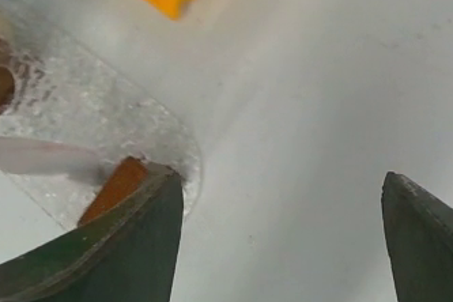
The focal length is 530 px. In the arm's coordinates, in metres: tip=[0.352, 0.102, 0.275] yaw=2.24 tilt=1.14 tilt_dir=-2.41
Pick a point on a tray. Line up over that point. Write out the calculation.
Tray: pixel (76, 101)
Spot straight below the gripper: (338, 229)
Error right in the image ≈ -0.216 m
Error up in the image ≈ 0.110 m
Image right, in the arm's axes = (cos(yaw), sin(yaw)) = (cos(2.24), sin(2.24)) = (-0.620, 0.784)
Image up, in the arm's axes = (-sin(yaw), cos(yaw)) = (-0.784, -0.620)
Move = error right × image right + error up × image up = -0.216 × (-0.620, 0.784) + 0.110 × (-0.784, -0.620) = (0.048, -0.238) m
New position = tip + move = (0.352, 0.102) + (0.048, -0.238) = (0.400, -0.136) m
Length of the move = √(0.048² + (-0.238)²) = 0.243 m
Already lined up (within 0.02 m)? 0.243 ≥ 0.02, so no
